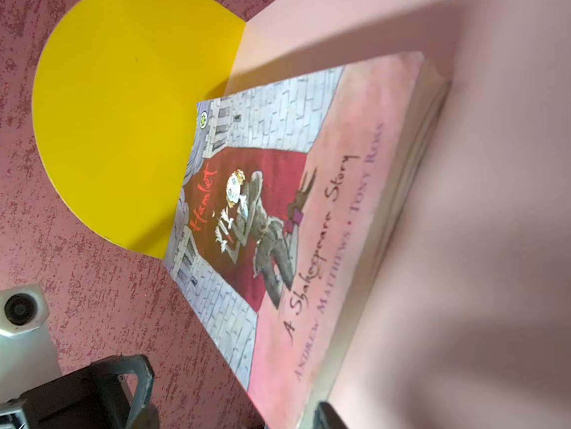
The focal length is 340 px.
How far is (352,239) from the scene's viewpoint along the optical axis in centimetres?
12.0

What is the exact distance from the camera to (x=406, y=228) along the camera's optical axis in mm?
118

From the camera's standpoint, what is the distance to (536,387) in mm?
81

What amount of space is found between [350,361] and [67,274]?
22.40 inches

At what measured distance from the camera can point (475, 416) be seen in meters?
0.09

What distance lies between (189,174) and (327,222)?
0.17m

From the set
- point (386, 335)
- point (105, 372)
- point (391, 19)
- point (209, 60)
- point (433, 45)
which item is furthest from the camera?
point (209, 60)

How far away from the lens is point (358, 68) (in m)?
0.13

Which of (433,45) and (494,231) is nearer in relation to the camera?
(494,231)

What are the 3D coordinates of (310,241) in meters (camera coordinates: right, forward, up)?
(0.009, 0.137, -0.010)

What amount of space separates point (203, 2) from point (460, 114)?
241 mm

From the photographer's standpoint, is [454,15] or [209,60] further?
[209,60]

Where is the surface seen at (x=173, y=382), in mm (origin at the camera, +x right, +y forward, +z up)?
(-232, 651, -325)

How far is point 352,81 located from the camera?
134 mm

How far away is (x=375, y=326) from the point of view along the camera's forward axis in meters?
0.12

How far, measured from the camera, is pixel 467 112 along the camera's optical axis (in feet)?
0.37

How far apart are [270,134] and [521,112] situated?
105 mm

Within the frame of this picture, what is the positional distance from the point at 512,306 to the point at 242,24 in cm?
28.3

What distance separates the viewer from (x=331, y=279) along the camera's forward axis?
0.12 m

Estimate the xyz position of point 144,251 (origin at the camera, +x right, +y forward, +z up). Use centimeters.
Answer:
(-12.0, 26.7, -2.9)

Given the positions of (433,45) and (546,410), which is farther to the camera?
(433,45)

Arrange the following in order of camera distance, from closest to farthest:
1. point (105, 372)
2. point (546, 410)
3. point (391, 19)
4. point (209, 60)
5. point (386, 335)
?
point (546, 410) < point (386, 335) < point (391, 19) < point (105, 372) < point (209, 60)
